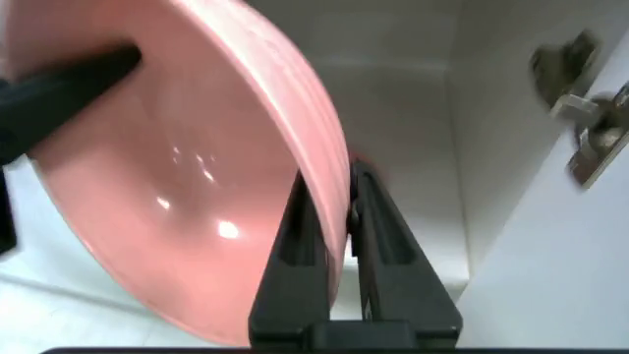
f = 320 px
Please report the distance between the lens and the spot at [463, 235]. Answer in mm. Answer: About 374 mm from the camera.
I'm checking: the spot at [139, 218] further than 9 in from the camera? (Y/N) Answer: N.
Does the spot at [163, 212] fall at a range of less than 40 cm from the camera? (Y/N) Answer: Y.
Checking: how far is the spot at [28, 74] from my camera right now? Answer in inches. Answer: Depth: 4.8 in.
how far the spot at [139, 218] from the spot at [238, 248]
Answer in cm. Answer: It comes to 5.4 cm.
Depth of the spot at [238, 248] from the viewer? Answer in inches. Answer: Its depth is about 6.2 in.
